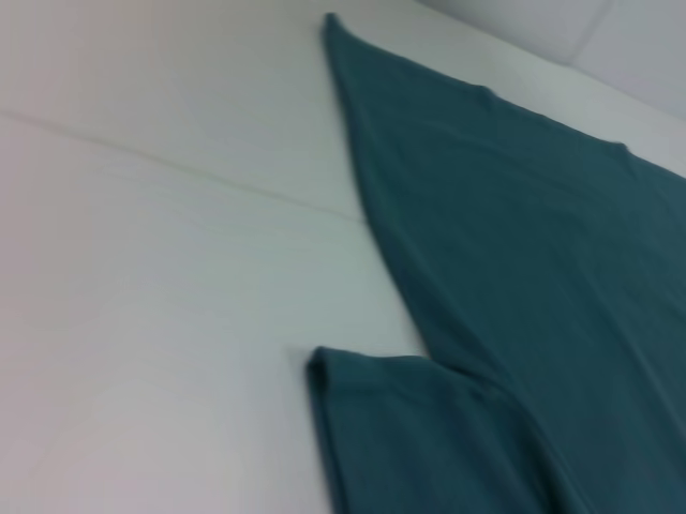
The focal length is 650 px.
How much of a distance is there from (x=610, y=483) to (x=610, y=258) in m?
0.247

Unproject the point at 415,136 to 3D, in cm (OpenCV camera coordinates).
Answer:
(6.3, -10.0, 52.0)

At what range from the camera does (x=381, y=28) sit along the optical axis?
712 mm

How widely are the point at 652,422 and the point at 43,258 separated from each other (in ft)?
1.044

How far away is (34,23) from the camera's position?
15.64 inches

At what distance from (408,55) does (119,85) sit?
1.248 feet

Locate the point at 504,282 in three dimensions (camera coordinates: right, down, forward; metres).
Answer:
(0.104, 0.013, 0.407)

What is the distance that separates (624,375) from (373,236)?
168 mm

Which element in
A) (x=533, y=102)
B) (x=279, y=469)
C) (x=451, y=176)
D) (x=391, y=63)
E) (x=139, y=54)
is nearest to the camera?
(x=279, y=469)

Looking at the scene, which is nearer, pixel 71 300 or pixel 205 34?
pixel 71 300

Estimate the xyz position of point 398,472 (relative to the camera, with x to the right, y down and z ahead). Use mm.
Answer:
(24, 82, 255)

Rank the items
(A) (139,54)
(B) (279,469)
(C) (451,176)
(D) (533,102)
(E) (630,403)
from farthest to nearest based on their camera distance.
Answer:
(D) (533,102) > (C) (451,176) > (A) (139,54) > (E) (630,403) > (B) (279,469)

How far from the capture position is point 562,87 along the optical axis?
2.894 ft

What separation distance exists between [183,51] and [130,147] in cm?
14.2

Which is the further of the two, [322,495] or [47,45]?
[47,45]

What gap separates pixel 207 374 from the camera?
0.253 meters

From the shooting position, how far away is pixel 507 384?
1.044 feet

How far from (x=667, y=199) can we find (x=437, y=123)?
0.300 m

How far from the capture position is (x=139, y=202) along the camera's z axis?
31.3 cm

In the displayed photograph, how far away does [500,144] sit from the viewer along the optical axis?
1.946 ft

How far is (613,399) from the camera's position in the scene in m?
0.360

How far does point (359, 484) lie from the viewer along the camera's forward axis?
0.244 metres
